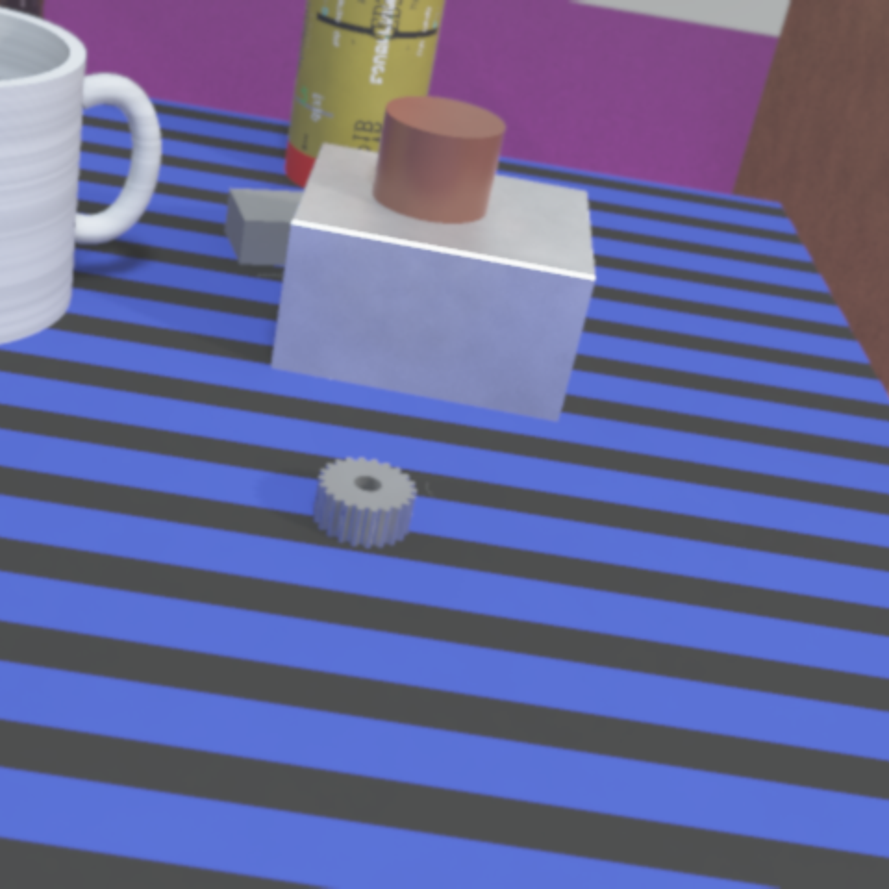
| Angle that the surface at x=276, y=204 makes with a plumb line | 90 degrees |
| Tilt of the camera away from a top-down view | 61 degrees |
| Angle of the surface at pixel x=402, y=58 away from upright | 0 degrees |
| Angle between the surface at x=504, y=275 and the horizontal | 90 degrees |
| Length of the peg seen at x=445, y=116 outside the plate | 1.2 inches |
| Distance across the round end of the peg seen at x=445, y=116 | 1.6 inches |
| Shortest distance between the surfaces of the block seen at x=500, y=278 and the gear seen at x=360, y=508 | 2.7 inches |
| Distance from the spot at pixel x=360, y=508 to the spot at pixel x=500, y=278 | 4.2 inches |
